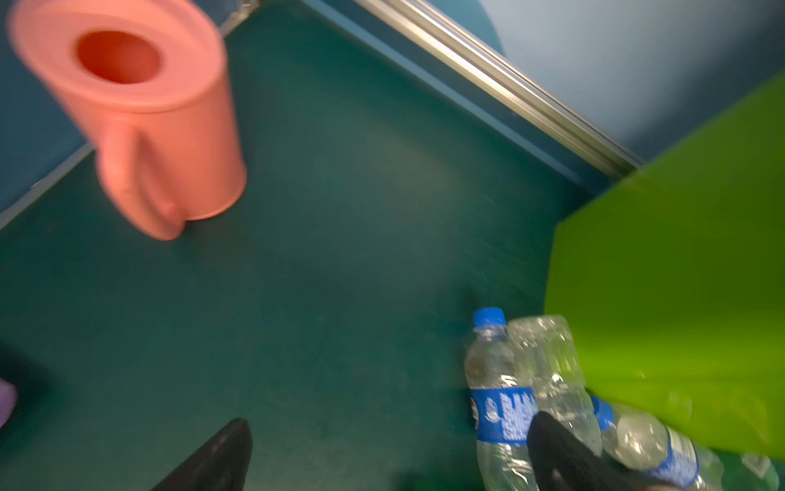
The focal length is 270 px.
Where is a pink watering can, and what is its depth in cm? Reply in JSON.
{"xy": [129, 60], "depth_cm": 16.6}
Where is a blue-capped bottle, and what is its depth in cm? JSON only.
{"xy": [503, 396], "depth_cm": 24.1}
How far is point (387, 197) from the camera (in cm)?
32.1
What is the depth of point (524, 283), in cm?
35.1
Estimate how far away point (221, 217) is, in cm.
25.3
